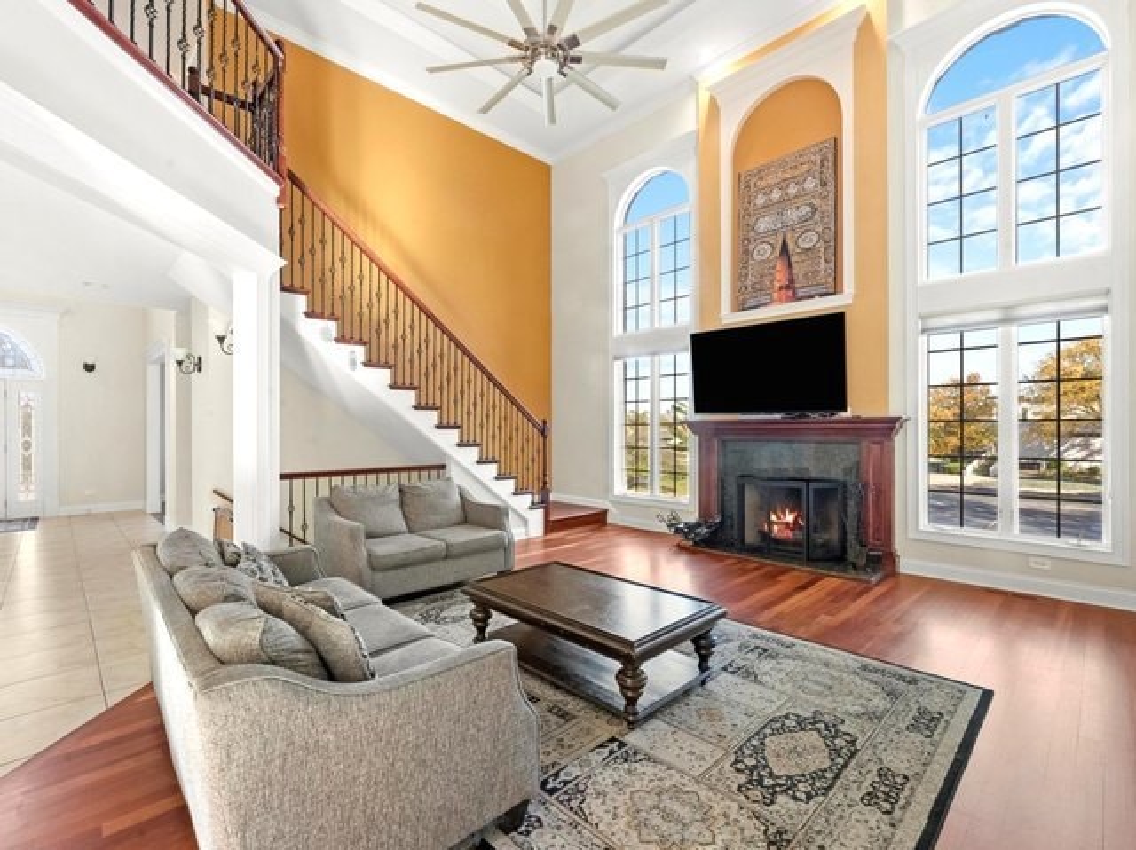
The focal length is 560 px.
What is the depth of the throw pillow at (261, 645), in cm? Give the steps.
Endpoints: (194, 617), (327, 678)
Actual span ≈ 42.2 cm
Span in pixels = sqrt((327 - 194)^2 + (678 - 617)^2) = 146 px
Depth = focal length * actual span / span in pixels = 560 * 42.2 / 146 = 161.9 cm
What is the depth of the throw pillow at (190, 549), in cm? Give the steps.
Endpoints: (157, 556), (217, 545)
Actual span ≈ 26.8 cm
Span in pixels = sqrt((217 - 157)^2 + (556 - 545)^2) = 61 px
Depth = focal length * actual span / span in pixels = 560 * 26.8 / 61 = 246.0 cm
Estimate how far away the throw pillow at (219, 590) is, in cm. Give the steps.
Endpoints: (177, 593), (251, 579)
Actual span ≈ 26.2 cm
Span in pixels = sqrt((251 - 177)^2 + (593 - 579)^2) = 75 px
Depth = focal length * actual span / span in pixels = 560 * 26.2 / 75 = 195.6 cm
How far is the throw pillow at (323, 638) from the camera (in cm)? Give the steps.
Endpoints: (282, 591), (359, 682)
Actual span ≈ 37.6 cm
Span in pixels = sqrt((359 - 282)^2 + (682 - 591)^2) = 119 px
Depth = focal length * actual span / span in pixels = 560 * 37.6 / 119 = 176.9 cm
